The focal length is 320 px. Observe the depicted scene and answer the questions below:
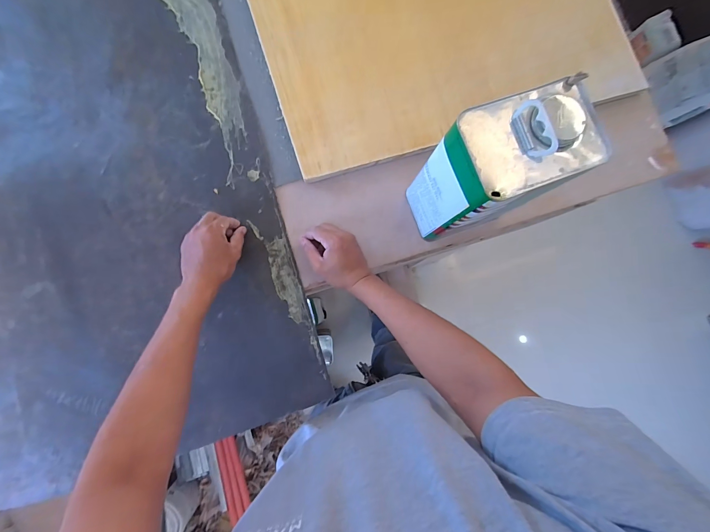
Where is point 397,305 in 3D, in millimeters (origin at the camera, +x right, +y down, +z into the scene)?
(59, 55, 443)

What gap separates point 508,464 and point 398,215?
393 mm

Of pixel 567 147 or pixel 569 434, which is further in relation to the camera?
pixel 567 147

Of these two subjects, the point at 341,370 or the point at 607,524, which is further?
the point at 341,370

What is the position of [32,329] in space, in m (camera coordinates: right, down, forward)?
(-0.485, 0.095, 0.474)

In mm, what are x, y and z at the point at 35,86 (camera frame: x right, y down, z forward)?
(-515, -290, 509)

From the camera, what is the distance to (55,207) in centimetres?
49.1

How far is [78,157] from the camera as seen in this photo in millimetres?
502

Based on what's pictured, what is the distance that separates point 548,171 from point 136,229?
0.588m

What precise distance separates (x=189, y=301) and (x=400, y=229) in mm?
347

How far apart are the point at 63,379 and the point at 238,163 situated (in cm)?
42.2

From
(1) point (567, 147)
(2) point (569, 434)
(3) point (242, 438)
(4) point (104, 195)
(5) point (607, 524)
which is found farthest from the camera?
(3) point (242, 438)

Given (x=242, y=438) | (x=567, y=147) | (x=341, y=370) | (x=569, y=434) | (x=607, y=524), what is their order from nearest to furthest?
1. (x=607, y=524)
2. (x=569, y=434)
3. (x=567, y=147)
4. (x=242, y=438)
5. (x=341, y=370)

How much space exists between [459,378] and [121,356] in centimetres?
48.9

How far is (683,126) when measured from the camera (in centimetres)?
140.6

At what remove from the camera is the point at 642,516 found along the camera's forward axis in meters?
0.172

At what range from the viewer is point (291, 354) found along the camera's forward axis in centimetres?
51.3

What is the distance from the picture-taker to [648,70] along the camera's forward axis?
1.363m

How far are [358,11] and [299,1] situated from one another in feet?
0.344

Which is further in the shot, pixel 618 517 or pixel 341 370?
pixel 341 370

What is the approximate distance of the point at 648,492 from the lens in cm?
18.4

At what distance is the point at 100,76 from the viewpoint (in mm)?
524

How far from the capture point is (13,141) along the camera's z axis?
1.631 ft
